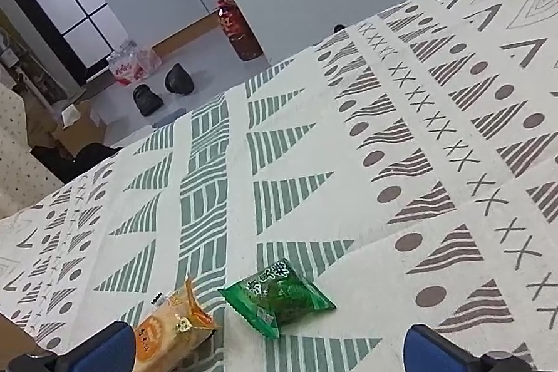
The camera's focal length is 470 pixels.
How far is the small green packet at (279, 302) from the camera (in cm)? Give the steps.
Real size ≈ 3.6 cm
Endpoints: (263, 270), (289, 322)
Size in pixels = sqrt((289 - 263)^2 + (322 - 270)^2) = 58 px
Distance from the camera = focal length * real size / size in pixels = 470 * 3.6 / 58 = 29.2 cm
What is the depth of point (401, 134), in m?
0.360
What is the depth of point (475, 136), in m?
0.316
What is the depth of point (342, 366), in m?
0.245
